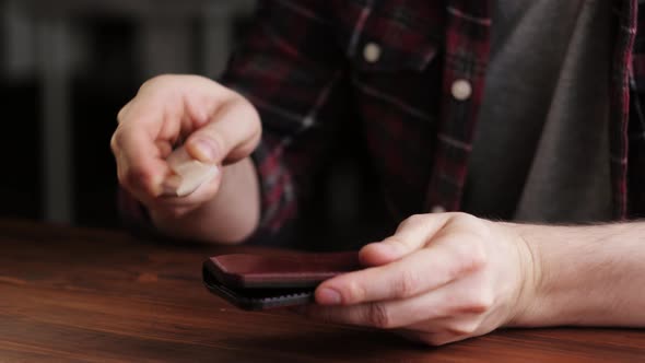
Out of the point at (623, 296) and the brown leather wallet at (272, 277), closest to the camera is the brown leather wallet at (272, 277).
The distance from the camera to the point at (225, 287) is 71.6 centimetres.
The camera sees the point at (457, 276) at a depth of 74.5 centimetres.
